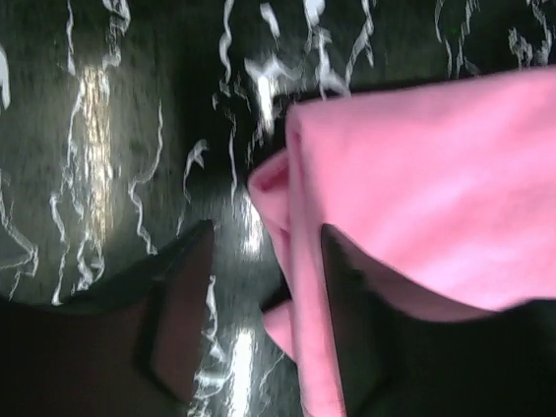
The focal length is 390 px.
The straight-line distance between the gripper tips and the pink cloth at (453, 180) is 92 mm.
